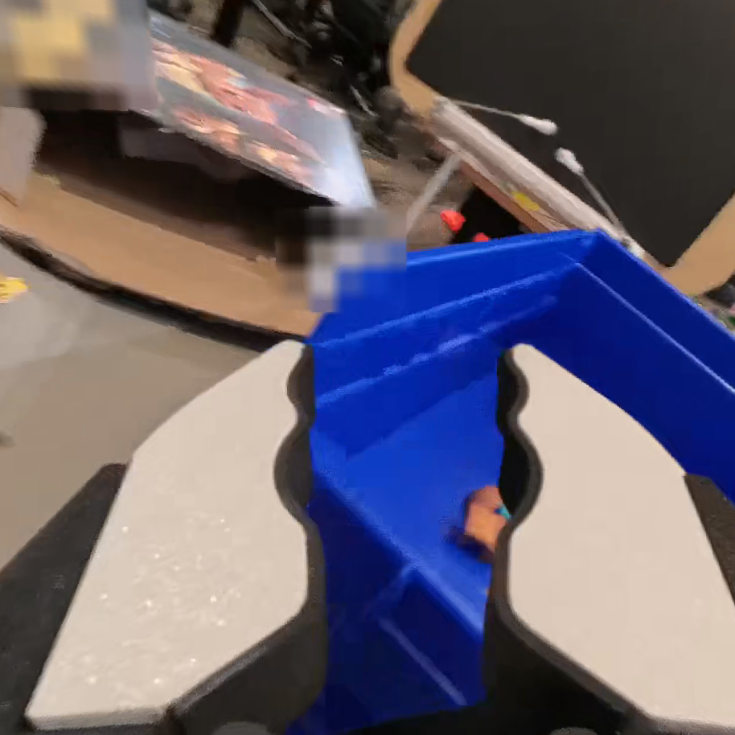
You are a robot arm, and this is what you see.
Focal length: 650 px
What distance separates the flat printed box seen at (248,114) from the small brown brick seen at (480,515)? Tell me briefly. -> Estimated: 40.7 centimetres.
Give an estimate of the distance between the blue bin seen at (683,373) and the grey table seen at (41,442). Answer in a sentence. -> My estimate is 35.7 centimetres.
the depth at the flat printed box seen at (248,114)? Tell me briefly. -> 54.6 centimetres.
